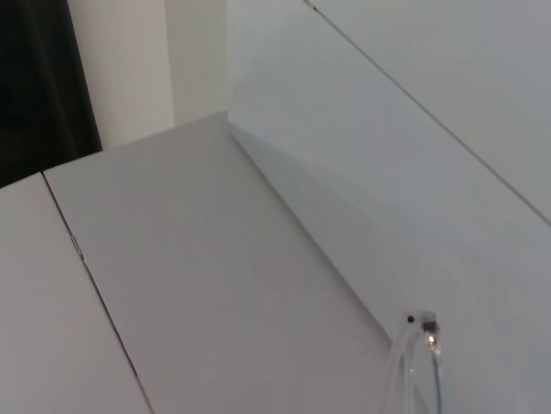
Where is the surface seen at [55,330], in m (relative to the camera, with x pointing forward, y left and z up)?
(0.567, 0.243, -0.132)

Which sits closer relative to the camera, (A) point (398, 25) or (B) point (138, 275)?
(A) point (398, 25)

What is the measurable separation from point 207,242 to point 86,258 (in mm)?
141

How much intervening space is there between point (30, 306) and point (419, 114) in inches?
18.08

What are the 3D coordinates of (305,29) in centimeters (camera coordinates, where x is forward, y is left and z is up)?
(54.1, -2.5, 18.4)

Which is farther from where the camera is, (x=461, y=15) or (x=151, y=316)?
(x=151, y=316)

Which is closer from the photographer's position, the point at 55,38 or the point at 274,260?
the point at 274,260

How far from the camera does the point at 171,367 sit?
550 millimetres

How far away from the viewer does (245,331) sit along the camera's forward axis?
580 mm

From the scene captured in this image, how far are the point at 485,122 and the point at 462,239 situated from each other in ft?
0.371

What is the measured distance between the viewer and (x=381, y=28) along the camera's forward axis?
450 mm

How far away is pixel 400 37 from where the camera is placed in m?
0.436

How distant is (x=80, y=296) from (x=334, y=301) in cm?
29.0

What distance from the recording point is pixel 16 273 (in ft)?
1.989

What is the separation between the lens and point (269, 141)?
27.35 inches

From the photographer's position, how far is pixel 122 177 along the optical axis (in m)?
0.701

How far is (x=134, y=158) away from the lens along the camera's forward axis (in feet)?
2.351
